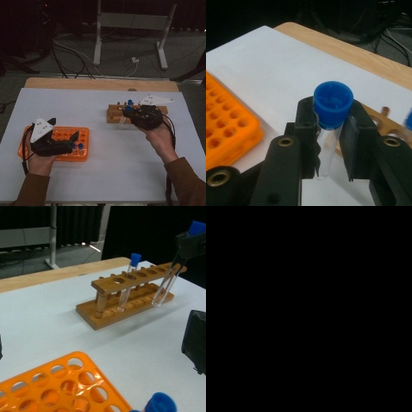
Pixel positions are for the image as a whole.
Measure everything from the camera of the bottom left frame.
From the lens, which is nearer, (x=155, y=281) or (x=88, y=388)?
(x=88, y=388)

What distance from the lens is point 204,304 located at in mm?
501

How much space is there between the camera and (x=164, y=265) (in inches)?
16.79

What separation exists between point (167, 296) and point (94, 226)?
8.084ft

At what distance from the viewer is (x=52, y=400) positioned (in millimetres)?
179

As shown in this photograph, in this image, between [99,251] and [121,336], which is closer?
[121,336]

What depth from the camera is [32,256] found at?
2.05 metres

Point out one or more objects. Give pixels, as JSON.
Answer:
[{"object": "wooden rack", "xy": [131, 292]}]

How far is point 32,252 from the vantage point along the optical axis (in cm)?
212.1

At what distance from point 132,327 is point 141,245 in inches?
43.00

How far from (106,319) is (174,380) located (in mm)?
143

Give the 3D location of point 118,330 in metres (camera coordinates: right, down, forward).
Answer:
(0.028, 0.041, 0.356)

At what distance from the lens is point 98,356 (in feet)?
0.97

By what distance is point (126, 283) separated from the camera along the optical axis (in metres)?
0.33

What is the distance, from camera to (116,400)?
0.19 m

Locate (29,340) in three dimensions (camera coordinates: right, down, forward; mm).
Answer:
(-121, 52, 292)

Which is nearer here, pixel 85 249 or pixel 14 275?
pixel 14 275
